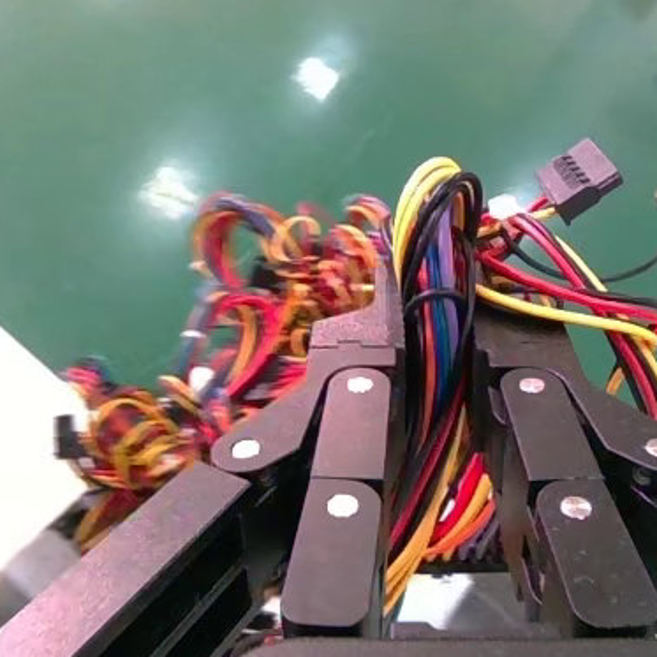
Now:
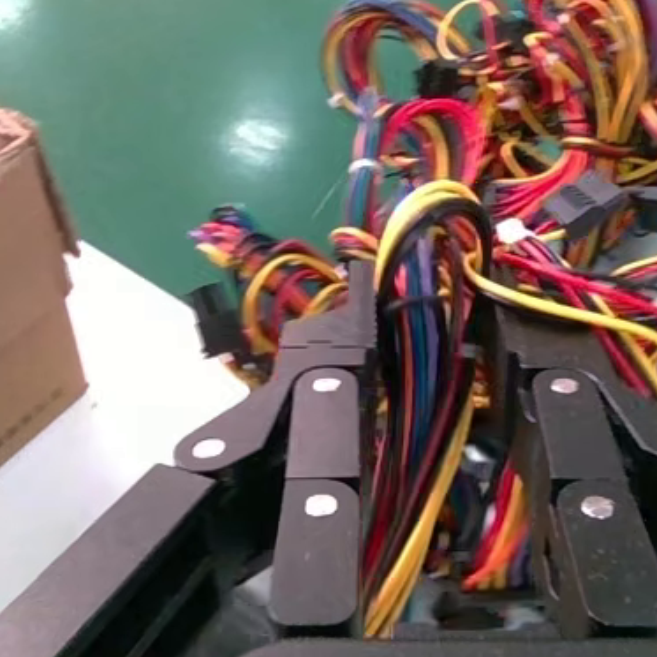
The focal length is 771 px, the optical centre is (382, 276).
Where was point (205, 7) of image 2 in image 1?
[145, 81]
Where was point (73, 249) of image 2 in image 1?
out of view
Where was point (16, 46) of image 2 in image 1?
out of view
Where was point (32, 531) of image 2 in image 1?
out of view
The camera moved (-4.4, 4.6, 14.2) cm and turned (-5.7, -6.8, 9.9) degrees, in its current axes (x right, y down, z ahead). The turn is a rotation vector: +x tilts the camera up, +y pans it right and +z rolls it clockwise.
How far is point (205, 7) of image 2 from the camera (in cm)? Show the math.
Match in image 1: (145, 81)
Lens distortion: small
Without the rotation = (145, 81) rotated by (5.7, 6.8, -9.9) degrees = (201, 41)
Shift in y = 41 - 7 = 34 px
Pixels from centre = 41 - 276 = -235 px
Depth = (focal length * move down - pixels from centre * move ahead) / shift = (771 * 4.6 - (-235) * 14.2) / 34 = (3546.6 - (-3337)) / 34 = 6883.6 / 34 = 202.5 cm
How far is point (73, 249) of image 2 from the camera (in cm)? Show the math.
Match in image 1: out of view, so can't triangulate
Estimated depth ≈ 50.1 cm
